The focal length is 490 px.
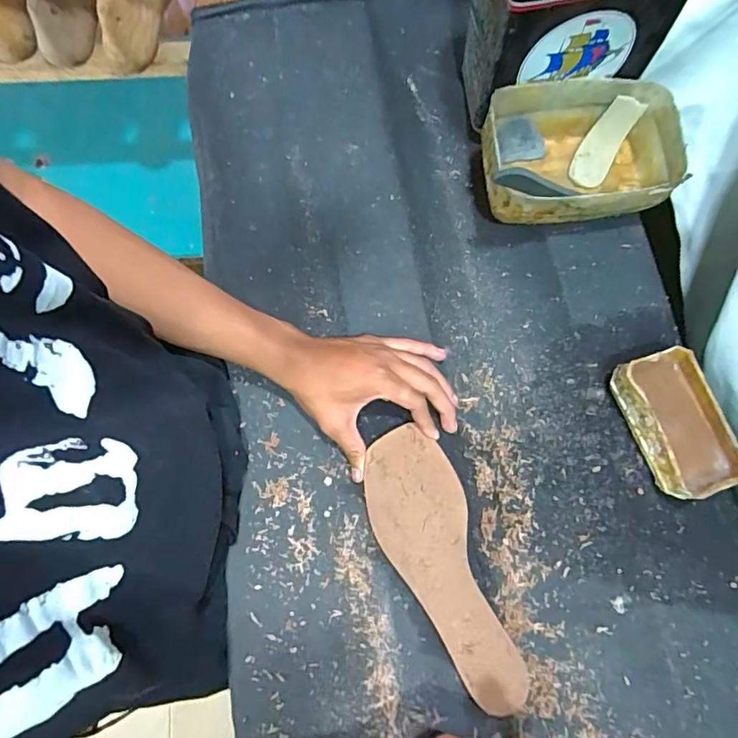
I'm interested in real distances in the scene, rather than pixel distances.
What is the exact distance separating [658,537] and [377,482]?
0.255m

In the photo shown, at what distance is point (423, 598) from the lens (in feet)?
1.376

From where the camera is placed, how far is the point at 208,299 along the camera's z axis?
0.409 metres

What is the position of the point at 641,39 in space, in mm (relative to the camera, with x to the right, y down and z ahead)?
(246, -298, 445)

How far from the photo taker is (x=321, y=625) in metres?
0.427

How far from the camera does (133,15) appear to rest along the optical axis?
560 mm

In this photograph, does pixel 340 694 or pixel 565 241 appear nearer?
pixel 340 694

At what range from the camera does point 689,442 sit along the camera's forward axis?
0.452 m

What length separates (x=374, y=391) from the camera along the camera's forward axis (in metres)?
0.424

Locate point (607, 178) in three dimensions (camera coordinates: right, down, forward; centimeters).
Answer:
(25.1, -20.0, 51.7)

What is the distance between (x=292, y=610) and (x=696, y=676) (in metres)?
0.344

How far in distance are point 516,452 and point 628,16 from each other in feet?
1.289

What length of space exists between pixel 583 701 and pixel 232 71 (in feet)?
2.393

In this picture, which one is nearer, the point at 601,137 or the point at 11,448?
the point at 11,448

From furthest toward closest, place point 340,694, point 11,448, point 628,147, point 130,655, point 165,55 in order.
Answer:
point 165,55
point 628,147
point 340,694
point 130,655
point 11,448

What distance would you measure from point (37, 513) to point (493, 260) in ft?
1.518

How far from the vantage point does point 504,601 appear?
1.452 ft

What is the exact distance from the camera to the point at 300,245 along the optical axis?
521 mm

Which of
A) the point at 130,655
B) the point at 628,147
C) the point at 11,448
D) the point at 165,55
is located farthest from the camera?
the point at 165,55

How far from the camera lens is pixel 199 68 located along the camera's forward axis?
558 millimetres

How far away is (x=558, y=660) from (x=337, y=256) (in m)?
0.436

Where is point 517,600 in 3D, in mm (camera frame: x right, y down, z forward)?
(134, 209, 445)

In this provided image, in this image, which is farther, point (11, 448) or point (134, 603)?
point (134, 603)
